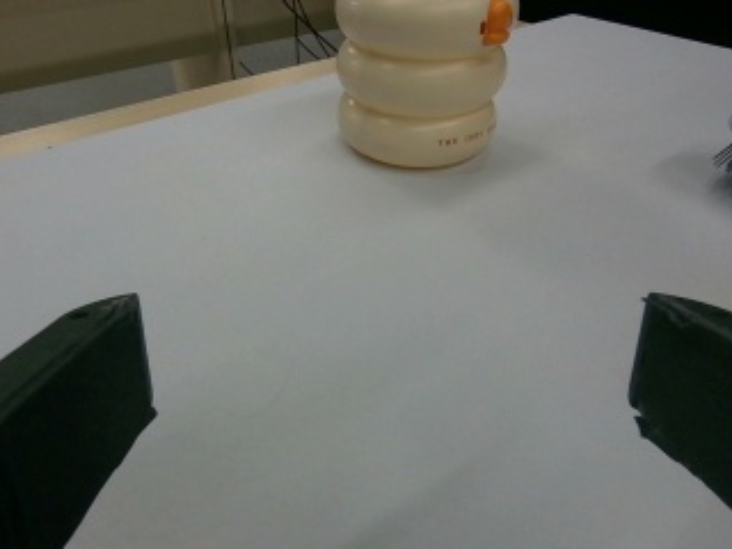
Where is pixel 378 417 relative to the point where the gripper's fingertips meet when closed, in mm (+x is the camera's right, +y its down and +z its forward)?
(-1, 44, 64)

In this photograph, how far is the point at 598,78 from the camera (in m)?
0.45

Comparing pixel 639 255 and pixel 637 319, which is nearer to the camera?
pixel 637 319

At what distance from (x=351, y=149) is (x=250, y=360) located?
0.19 meters

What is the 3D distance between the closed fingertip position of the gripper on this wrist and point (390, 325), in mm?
100

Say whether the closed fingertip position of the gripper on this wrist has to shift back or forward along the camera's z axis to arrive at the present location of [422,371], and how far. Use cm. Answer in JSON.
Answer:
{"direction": "forward", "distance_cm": 8.1}

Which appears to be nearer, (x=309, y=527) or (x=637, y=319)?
(x=309, y=527)

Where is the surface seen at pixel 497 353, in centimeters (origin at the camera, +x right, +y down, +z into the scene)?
(5.3, 3.2, 20.3)

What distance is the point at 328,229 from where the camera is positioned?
0.26 m

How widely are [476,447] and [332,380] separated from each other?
2.24 inches

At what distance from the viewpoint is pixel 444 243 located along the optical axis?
0.26 meters

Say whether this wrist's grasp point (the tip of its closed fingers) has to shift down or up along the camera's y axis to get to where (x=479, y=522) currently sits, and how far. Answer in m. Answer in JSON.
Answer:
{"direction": "down", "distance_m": 0.068}

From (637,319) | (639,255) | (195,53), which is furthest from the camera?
(195,53)

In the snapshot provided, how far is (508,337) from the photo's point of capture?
20.9 centimetres

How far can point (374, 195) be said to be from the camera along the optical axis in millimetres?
292

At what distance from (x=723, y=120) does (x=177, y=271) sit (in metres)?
0.41

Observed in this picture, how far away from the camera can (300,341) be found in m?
0.20

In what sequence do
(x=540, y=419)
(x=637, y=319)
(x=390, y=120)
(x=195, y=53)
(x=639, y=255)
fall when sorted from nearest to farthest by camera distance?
(x=540, y=419) < (x=637, y=319) < (x=639, y=255) < (x=390, y=120) < (x=195, y=53)

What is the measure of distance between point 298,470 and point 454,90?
21.2cm

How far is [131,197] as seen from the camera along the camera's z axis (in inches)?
11.17

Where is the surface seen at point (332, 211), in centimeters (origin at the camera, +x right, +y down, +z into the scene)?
(-1.9, -3.5, 27.8)

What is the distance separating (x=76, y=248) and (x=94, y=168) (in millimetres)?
86

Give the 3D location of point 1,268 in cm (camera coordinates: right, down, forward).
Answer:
(-17.7, -0.3, 23.3)

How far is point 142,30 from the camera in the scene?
149.9 cm

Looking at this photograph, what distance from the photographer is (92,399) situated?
70 millimetres

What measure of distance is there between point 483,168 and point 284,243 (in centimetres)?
14.5

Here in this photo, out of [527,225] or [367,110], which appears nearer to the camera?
[527,225]
